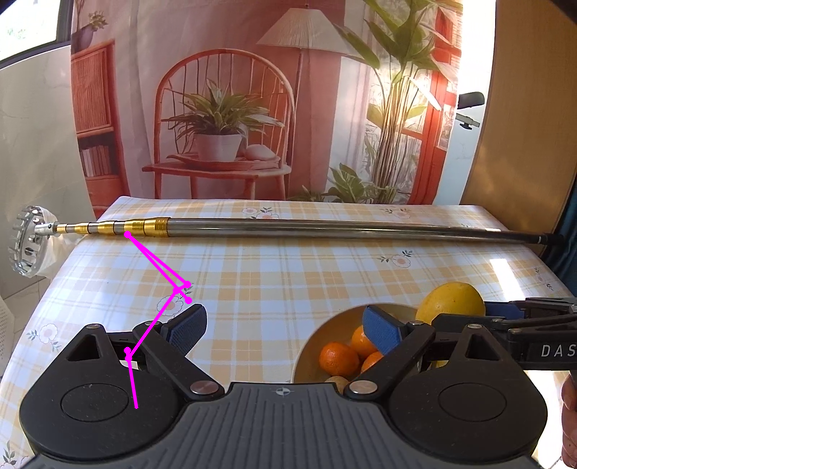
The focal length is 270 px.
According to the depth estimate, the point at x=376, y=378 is 6.3 cm from the camera.
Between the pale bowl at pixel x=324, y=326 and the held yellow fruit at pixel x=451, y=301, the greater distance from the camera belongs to the pale bowl.
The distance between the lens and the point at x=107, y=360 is 6.3 cm.
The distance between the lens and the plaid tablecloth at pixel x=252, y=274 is 34.0 cm.
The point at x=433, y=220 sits 49.8 cm from the camera.
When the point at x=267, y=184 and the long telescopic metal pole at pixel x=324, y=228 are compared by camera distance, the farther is the point at x=267, y=184.
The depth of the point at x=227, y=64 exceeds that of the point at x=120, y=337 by 51.2 cm.
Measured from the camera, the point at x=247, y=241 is 39.6 cm away.
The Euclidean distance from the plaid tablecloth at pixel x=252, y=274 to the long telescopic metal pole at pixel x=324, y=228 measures 13.3 cm.
